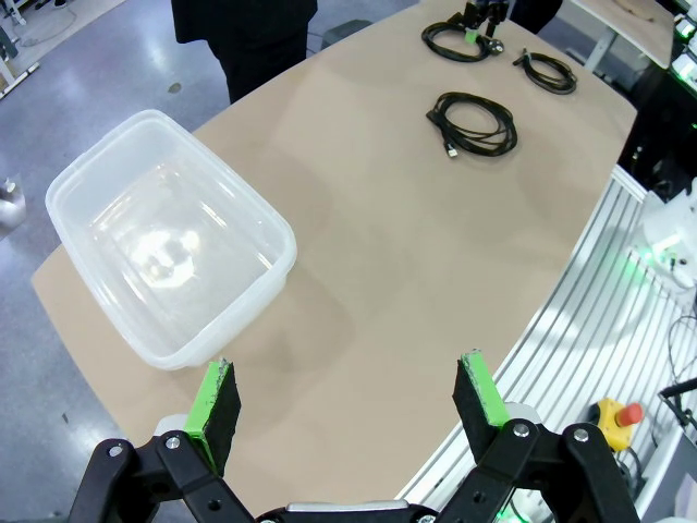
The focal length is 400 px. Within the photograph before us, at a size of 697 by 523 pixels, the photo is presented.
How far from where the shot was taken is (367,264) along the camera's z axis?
529 mm

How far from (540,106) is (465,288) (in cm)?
46.4

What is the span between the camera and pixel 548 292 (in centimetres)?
53.0

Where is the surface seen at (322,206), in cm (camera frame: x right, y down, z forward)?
(-3.6, -8.9, 56.2)

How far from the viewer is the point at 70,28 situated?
2215 millimetres

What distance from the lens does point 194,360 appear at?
15.03 inches

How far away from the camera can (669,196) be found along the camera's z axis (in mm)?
1669

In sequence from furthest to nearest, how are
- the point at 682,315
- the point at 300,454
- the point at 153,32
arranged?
the point at 153,32, the point at 682,315, the point at 300,454

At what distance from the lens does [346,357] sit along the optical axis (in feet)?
1.56

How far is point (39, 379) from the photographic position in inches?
48.06

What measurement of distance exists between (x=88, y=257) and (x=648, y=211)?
1.14m

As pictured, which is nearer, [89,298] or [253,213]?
[253,213]

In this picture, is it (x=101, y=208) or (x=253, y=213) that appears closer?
(x=253, y=213)

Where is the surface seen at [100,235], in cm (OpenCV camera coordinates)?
(-36.6, -4.8, 50.4)

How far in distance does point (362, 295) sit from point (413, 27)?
652 millimetres

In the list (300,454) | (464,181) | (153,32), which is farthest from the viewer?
(153,32)

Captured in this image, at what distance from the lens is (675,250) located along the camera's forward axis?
2.217ft

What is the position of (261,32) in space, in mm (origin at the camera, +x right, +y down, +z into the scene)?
(-180, -495, 713)

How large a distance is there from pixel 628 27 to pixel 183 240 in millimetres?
1679

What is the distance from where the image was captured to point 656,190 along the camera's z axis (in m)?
1.68

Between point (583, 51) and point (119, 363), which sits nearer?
point (119, 363)

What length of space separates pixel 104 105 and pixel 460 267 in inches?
87.99

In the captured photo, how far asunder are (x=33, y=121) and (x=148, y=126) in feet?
7.41
